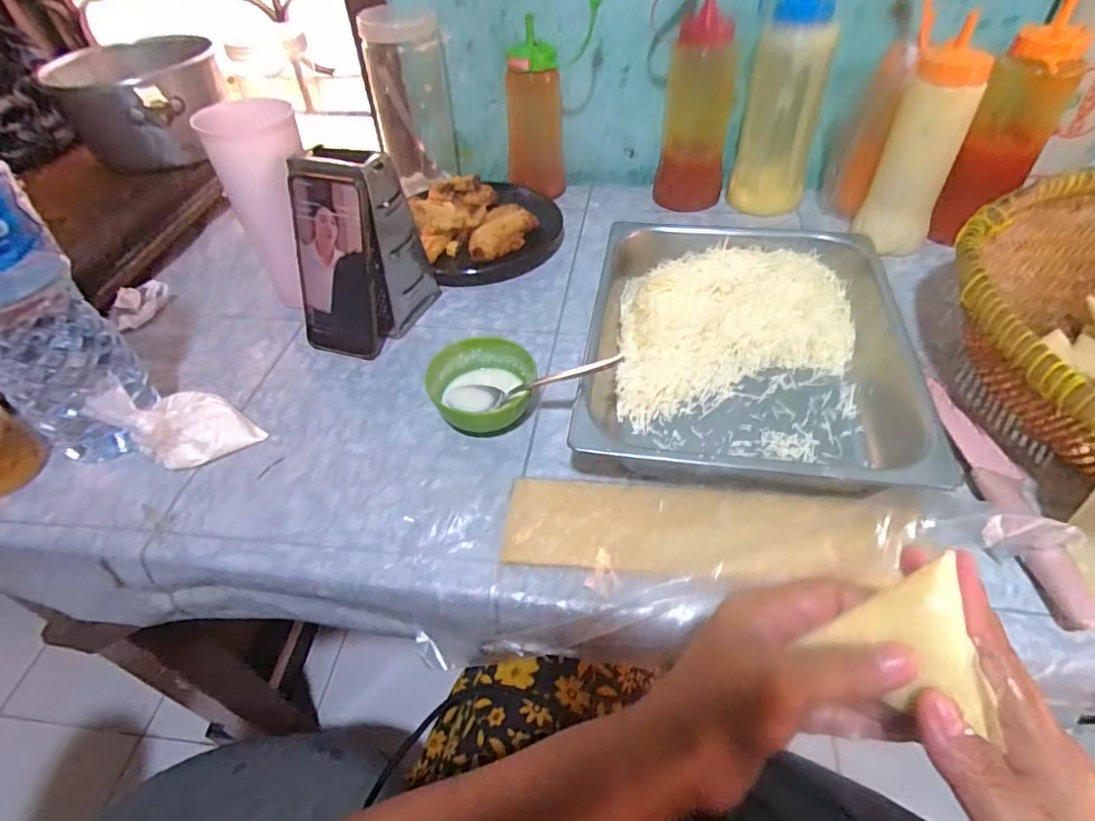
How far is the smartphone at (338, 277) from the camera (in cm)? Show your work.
Edges: (328, 177), (350, 356)
Real span parallel to the image plane ≈ 17.1 cm
Span in pixels = √((350 − 328)² + (356 − 177)²) = 180 px
Focal length ≈ 580 px
Distance from the camera = focal length × real span ÷ span in pixels = 580 × 17.1 ÷ 180 = 55.1 cm
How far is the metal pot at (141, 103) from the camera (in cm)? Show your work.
Edges: (36, 81), (221, 81)
Real span parallel to the image plane ≈ 22.3 cm
Span in pixels = 221 − 36 = 185 px
Distance from the camera = focal length × real span ÷ span in pixels = 580 × 22.3 ÷ 185 = 69.9 cm
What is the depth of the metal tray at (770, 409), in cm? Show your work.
Edges: (567, 434), (963, 474)
Real span parallel to the image plane ≈ 35.1 cm
Span in pixels = √((963 − 567)² + (474 − 434)²) = 398 px
Distance from the camera = focal length × real span ÷ span in pixels = 580 × 35.1 ÷ 398 = 51.2 cm
